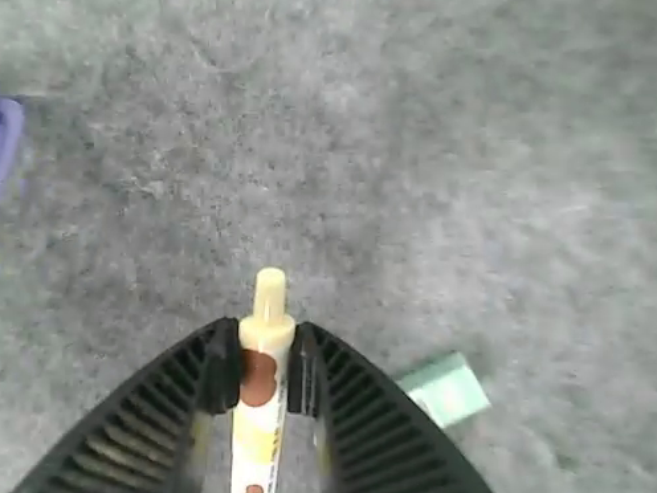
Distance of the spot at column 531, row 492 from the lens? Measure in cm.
about 22.3 centimetres
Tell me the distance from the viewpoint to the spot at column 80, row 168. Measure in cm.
about 21.2 centimetres
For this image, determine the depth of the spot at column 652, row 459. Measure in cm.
about 21.6 centimetres
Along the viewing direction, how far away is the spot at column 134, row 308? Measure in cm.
about 22.1 centimetres
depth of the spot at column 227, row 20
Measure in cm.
about 19.7 centimetres
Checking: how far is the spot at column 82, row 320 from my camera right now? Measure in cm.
about 22.4 centimetres
